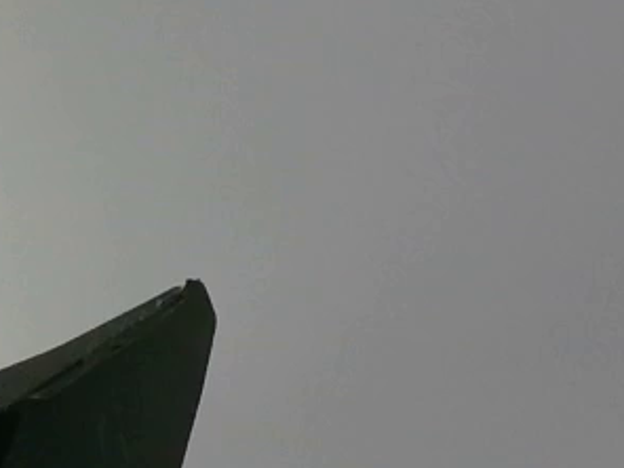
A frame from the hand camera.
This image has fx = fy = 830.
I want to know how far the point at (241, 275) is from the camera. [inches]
Looks like 24.1 in.
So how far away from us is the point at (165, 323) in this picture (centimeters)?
That's 13.5 cm.
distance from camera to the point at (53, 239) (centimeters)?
The point at (53, 239) sits about 64.7 cm away.
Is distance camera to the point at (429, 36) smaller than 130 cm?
Yes
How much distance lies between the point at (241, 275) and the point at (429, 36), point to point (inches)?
Looks like 8.6 in.
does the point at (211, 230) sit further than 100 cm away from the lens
No
